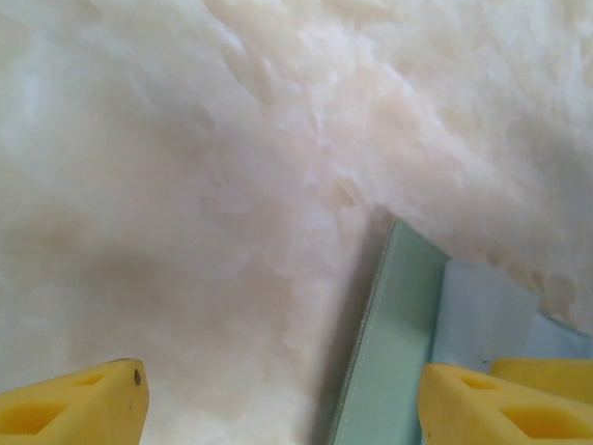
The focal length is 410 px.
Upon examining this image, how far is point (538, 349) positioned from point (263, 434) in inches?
5.88

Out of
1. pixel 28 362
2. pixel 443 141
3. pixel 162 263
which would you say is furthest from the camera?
pixel 443 141

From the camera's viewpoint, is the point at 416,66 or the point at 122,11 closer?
the point at 122,11

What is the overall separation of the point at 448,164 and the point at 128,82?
157 millimetres

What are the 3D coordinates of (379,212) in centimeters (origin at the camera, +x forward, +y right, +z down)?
(18.8, 3.8, -0.5)

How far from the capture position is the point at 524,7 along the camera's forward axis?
27.2 cm

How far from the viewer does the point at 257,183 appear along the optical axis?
0.162 metres

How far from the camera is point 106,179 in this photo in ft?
0.447

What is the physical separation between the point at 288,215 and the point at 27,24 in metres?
0.112

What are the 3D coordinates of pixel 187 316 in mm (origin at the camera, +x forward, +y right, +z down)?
(140, -38, 33)

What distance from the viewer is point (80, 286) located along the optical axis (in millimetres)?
127

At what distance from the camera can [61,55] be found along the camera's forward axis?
0.136 metres

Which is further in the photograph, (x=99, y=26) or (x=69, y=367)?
(x=99, y=26)

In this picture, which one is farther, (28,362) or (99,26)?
(99,26)

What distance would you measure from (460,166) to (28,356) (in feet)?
0.679

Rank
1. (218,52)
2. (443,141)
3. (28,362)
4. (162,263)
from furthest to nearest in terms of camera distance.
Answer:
(443,141) > (218,52) > (162,263) > (28,362)

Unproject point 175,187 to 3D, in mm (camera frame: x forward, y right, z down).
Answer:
(147, -44, -13)

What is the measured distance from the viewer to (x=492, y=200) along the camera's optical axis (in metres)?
0.226

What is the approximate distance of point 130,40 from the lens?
148 millimetres

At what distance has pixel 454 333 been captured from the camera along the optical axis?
0.177 metres

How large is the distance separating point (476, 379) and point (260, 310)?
87 mm

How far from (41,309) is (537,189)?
25.8 cm

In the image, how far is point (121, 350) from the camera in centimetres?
12.9
